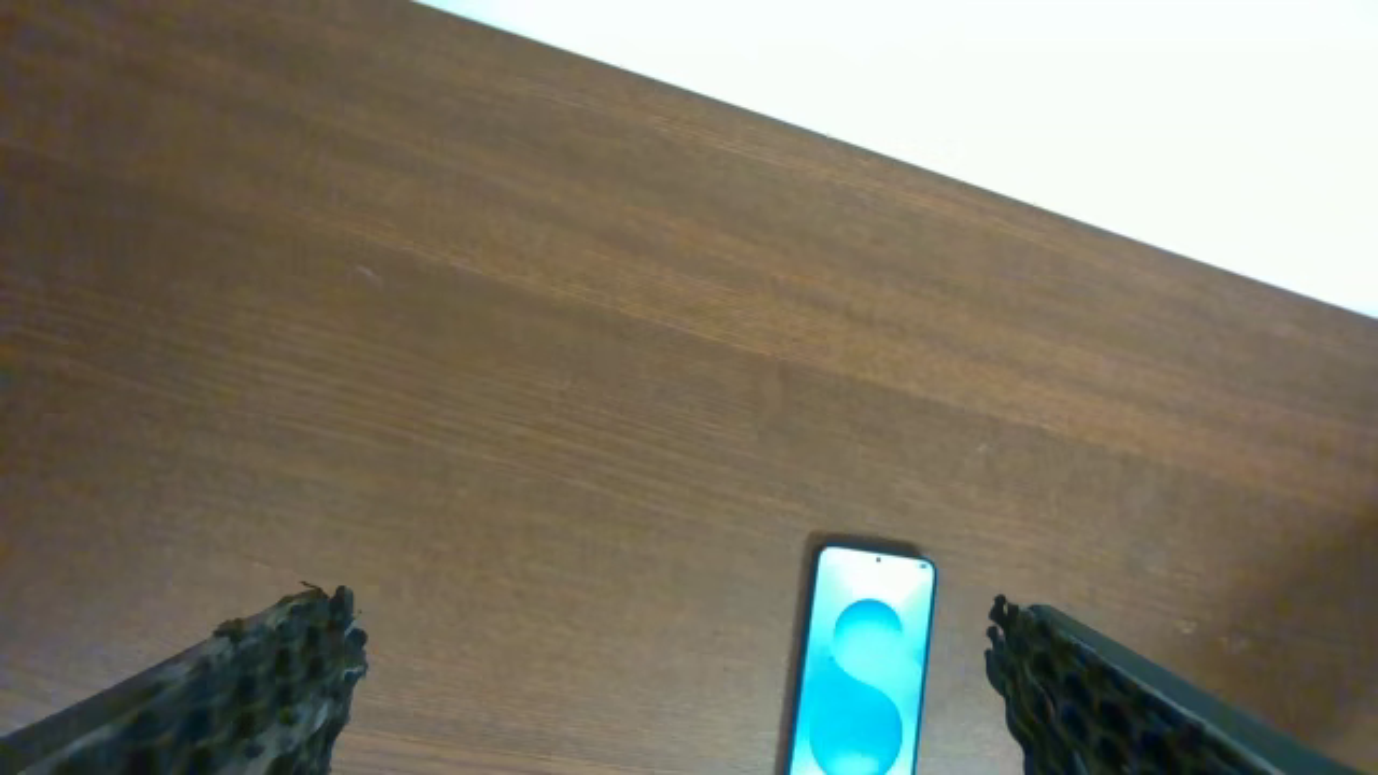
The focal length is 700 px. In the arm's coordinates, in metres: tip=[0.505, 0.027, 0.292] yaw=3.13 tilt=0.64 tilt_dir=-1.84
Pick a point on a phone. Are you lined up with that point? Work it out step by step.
Phone: at (873, 588)
Spot straight below the gripper: (582, 532)
Offset right in the picture ~ 0.169 m
Offset up in the picture ~ -0.031 m
Picture right, in the arm's axes = (cos(yaw), sin(yaw)) = (cos(3.13), sin(3.13)) = (-1.000, 0.012)
Picture up, in the arm's axes = (-sin(yaw), cos(yaw)) = (-0.012, -1.000)
Move = offset right * picture right + offset up * picture up = 0.169 * (-1.000, 0.012) + (-0.031) * (-0.012, -1.000) = (-0.169, 0.033) m
Target = tip + move = (0.505, 0.027) + (-0.169, 0.033) = (0.336, 0.060) m
Length of the move = sqrt((-0.169)**2 + 0.033**2) = 0.172 m
Lined up (within 0.02 m)? 0.172 >= 0.02, so no
